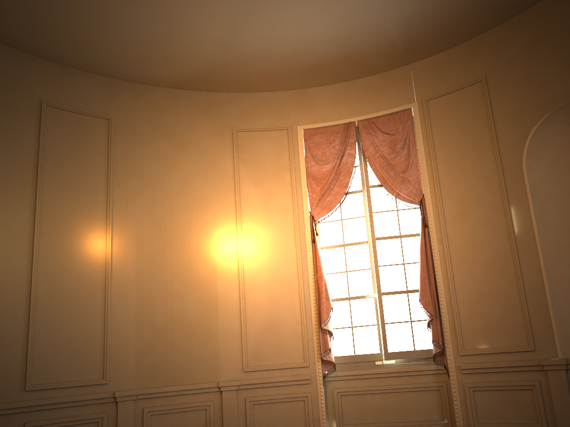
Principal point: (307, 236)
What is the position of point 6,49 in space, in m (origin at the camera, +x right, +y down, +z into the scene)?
(-2.95, -1.83, 4.84)

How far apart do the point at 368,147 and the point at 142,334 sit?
3.20 m

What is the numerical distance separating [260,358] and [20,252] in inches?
100.0

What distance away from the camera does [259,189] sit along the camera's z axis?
5.74 meters

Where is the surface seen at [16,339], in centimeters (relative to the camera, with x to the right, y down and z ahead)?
(-257, 91, 436)

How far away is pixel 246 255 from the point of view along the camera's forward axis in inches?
218

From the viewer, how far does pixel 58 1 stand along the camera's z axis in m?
4.33

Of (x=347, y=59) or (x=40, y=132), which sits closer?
(x=40, y=132)

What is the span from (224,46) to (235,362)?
3.32m

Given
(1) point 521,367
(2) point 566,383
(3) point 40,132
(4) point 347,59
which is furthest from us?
(4) point 347,59

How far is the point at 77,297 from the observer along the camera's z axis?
4771 mm

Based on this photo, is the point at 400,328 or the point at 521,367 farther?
the point at 400,328

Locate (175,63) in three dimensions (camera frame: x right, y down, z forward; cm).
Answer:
(-143, -187, 535)

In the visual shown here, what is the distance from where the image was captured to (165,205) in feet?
17.8

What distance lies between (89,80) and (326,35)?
260 cm

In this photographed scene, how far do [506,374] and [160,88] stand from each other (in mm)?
4819

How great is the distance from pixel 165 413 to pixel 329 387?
1.75 m

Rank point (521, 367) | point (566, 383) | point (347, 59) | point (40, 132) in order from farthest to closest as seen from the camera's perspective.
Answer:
point (347, 59)
point (40, 132)
point (521, 367)
point (566, 383)

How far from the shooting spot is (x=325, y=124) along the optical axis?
19.3 feet

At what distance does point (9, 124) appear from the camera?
4704 mm

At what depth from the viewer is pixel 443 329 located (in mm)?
5017

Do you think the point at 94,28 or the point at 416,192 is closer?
the point at 94,28

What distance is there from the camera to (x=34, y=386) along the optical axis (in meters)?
4.36
